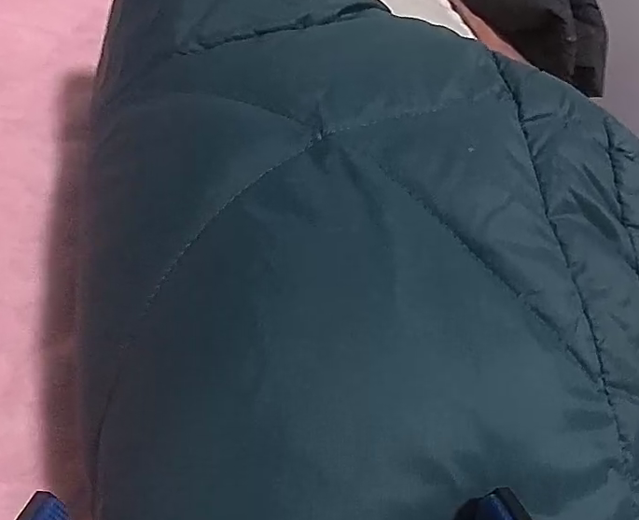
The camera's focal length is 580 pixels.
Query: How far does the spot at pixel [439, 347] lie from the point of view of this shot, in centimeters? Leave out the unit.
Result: 12.2
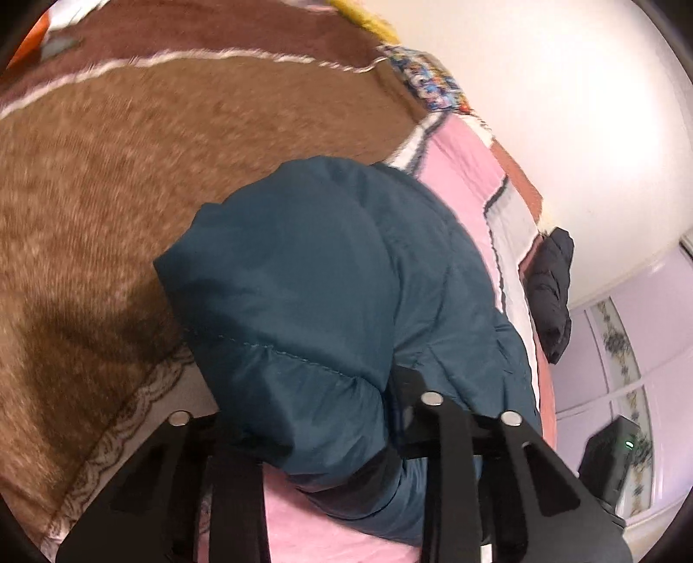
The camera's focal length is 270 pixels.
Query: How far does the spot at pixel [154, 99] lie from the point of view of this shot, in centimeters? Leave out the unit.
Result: 14.2
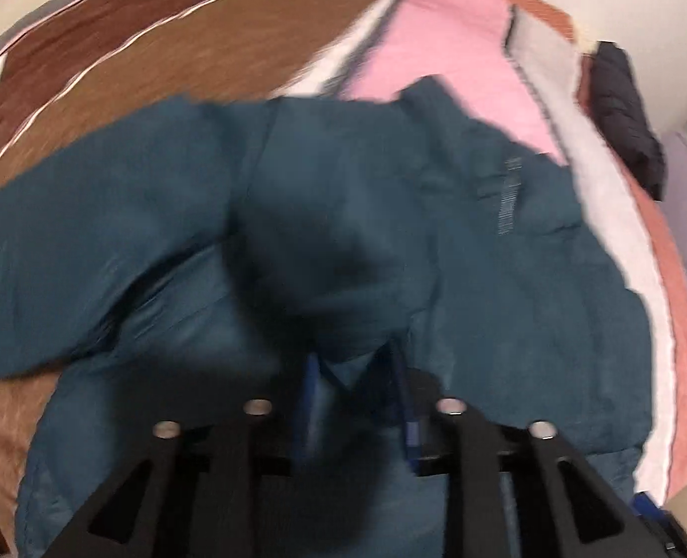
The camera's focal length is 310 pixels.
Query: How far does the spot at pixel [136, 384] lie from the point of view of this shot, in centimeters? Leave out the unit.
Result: 11.9
